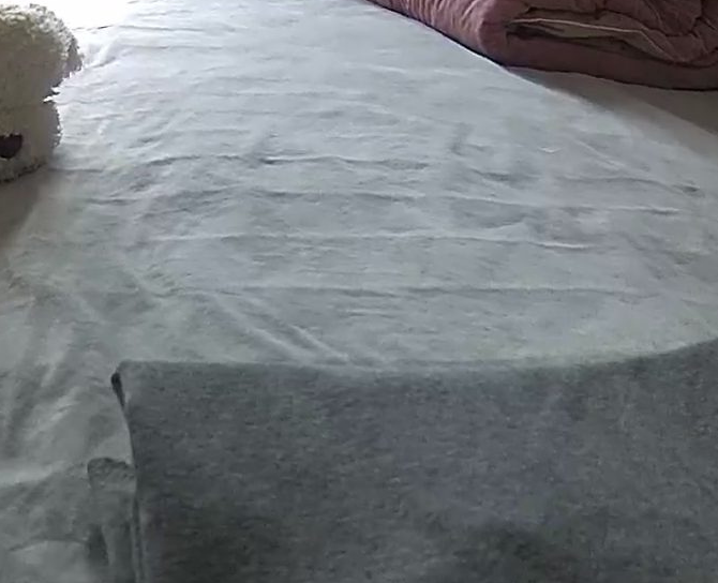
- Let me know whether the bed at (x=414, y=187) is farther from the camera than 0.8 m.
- No.
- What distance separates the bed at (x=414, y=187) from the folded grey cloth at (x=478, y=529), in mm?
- Approximately 350 mm.
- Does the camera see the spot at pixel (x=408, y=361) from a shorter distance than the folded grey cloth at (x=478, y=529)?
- No.
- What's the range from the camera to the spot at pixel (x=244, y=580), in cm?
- It's roughly 17.7 cm from the lens.
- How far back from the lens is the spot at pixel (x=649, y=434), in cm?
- I'd estimate 25.3 cm.
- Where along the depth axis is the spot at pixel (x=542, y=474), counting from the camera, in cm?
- Roughly 21.8 cm from the viewpoint.
